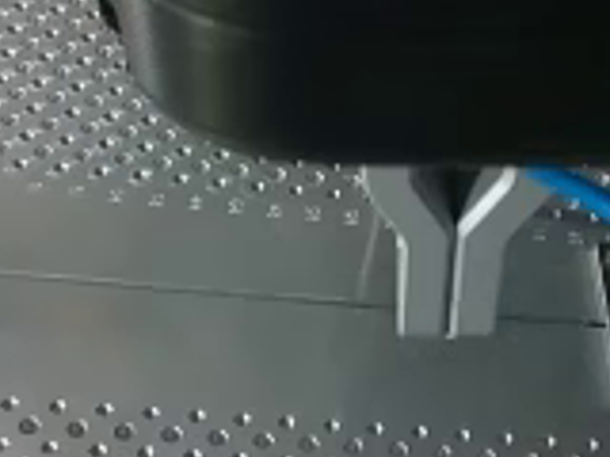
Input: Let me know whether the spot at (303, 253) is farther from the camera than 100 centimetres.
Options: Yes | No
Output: No
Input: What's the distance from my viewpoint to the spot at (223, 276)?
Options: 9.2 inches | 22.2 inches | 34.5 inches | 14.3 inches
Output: 22.2 inches
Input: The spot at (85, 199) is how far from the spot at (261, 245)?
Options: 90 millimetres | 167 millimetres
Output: 90 millimetres
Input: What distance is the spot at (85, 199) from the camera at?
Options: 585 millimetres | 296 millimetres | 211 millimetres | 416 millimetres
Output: 585 millimetres
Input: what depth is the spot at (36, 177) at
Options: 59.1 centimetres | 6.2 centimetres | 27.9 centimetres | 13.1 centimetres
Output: 59.1 centimetres
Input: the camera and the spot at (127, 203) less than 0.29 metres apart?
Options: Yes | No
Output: No
